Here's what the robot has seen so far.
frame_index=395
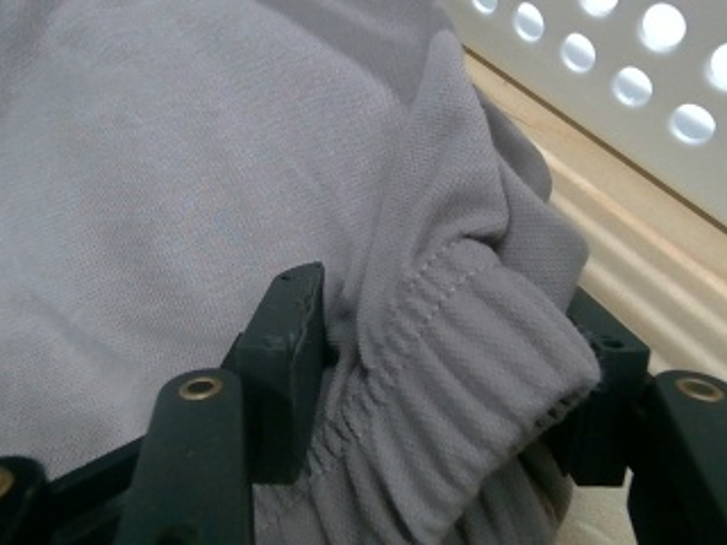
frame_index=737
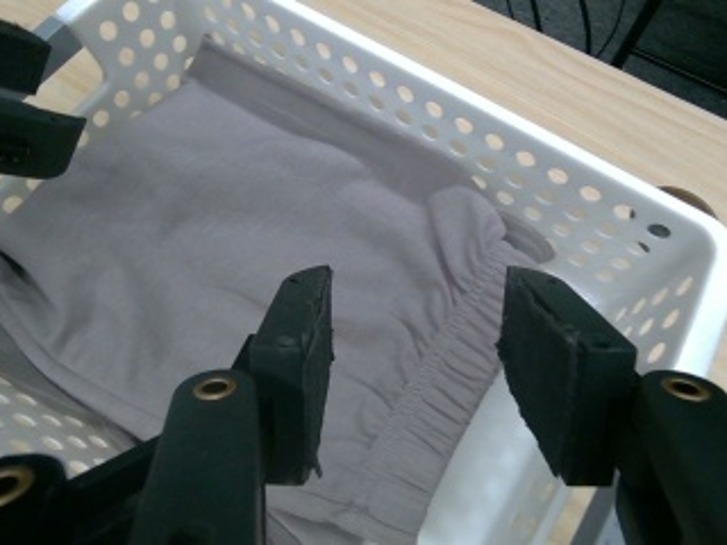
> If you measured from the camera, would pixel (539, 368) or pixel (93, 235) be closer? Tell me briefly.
That's pixel (539, 368).
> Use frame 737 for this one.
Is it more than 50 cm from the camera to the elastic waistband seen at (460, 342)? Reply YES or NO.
NO
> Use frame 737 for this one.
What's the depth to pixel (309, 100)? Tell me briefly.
Depth: 25.8 cm.
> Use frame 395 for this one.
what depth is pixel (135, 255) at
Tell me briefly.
10.7 cm, roughly.
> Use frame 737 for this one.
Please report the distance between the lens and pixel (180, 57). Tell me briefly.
The depth is 27.9 cm.
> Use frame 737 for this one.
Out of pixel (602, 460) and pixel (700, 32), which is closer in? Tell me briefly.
Pretty sure it's pixel (602, 460).
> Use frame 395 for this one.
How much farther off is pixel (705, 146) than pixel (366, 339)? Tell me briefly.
2.6 cm more distance.
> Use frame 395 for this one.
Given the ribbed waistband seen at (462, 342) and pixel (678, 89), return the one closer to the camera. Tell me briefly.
Looks like the ribbed waistband seen at (462, 342).
